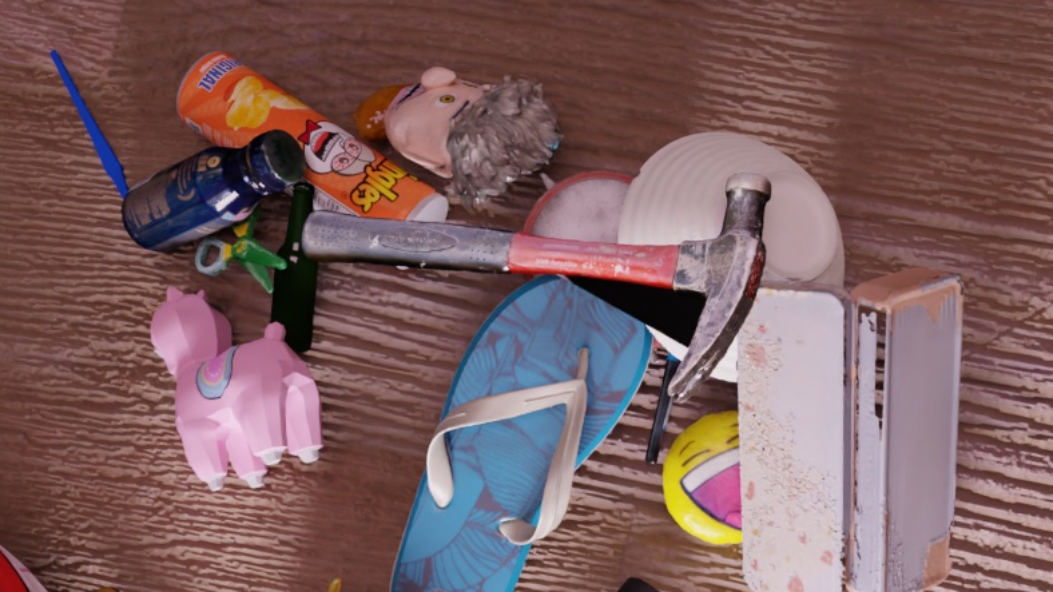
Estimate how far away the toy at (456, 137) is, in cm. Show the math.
Edge pixels: (359, 132), (560, 133)
Actual size parallel to the image plane: about 14.6 cm
Size in the image = sqrt((560 - 359)^2 + (133 - 132)^2) = 201 px
Focal length: about 1230 px
Distance = focal length * actual size / size in the image = 1230 * 14.6 / 201 = 89.3 cm
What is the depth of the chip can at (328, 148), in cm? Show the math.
Edge pixels: (195, 62), (443, 220)
Actual size parallel to the image plane: about 21.9 cm
Size in the image = sqrt((443 - 195)^2 + (220 - 62)^2) = 294 px
Distance = focal length * actual size / size in the image = 1230 * 21.9 / 294 = 91.6 cm
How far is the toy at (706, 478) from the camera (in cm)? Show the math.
Edge pixels: (707, 414), (711, 545)
Actual size parallel to the image plane: about 9.1 cm
Size in the image = sqrt((711 - 707)^2 + (545 - 414)^2) = 131 px
Distance = focal length * actual size / size in the image = 1230 * 9.1 / 131 = 85.4 cm
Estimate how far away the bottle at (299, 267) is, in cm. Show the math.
Edge pixels: (304, 181), (291, 348)
Actual size parallel to the image plane: about 12.3 cm
Size in the image = sqrt((304 - 291)^2 + (348 - 181)^2) = 168 px
Distance = focal length * actual size / size in the image = 1230 * 12.3 / 168 = 90.1 cm
